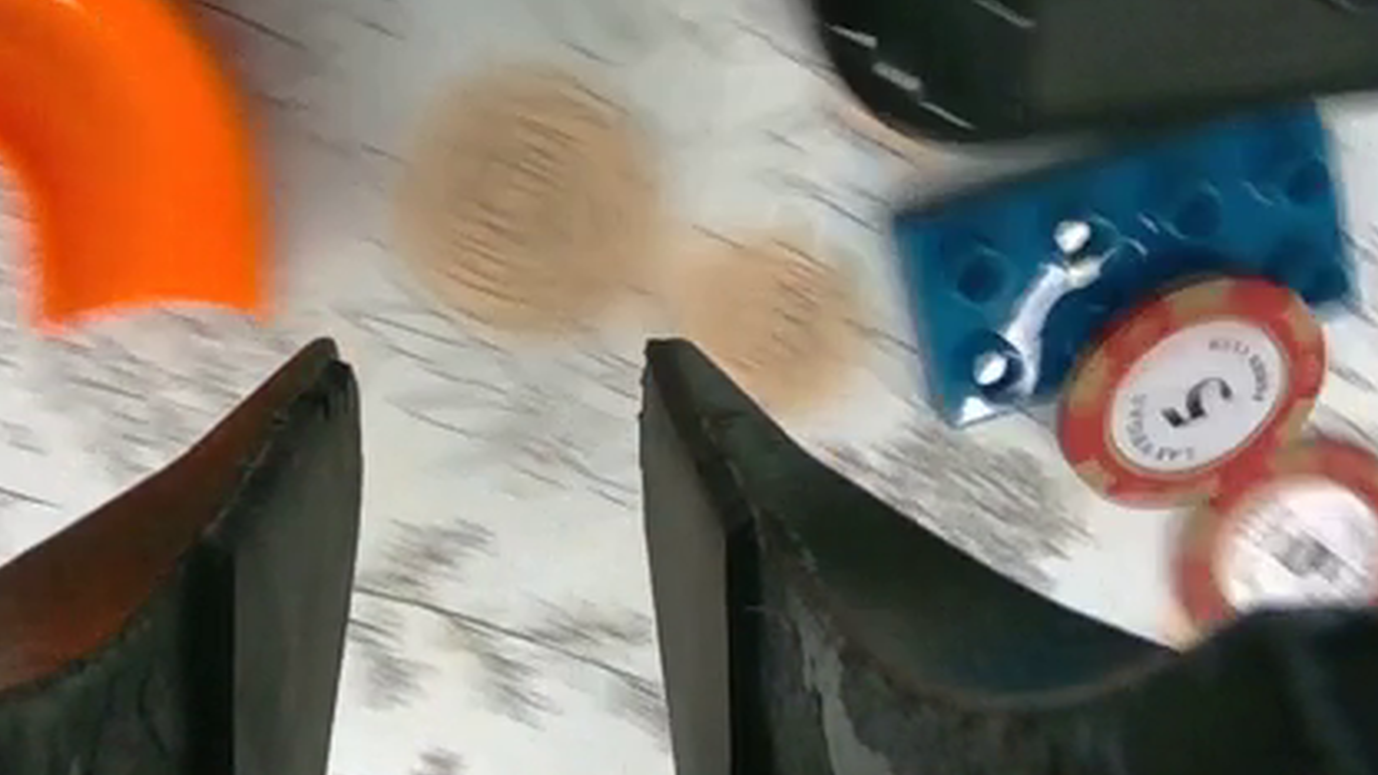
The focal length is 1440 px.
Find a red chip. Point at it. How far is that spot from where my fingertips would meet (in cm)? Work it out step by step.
Where the fingertips would meet: pixel (499, 375), depth ≈ 14.9 cm
Red chip: pixel (1190, 389), depth ≈ 21.8 cm
Ahead = object depth - fingertip depth = 21.8 - 14.9 = 6.9 cm
Right of the fingertips ≈ 10.5 cm
Down from the fingertips ≈ 1.1 cm
Total distance = √(ahead² + right² + down²) = √(6.9² + 10.5² + 1.1²) = 12.6 cm
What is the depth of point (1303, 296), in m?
0.21
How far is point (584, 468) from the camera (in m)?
0.22
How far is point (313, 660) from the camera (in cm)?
11.3
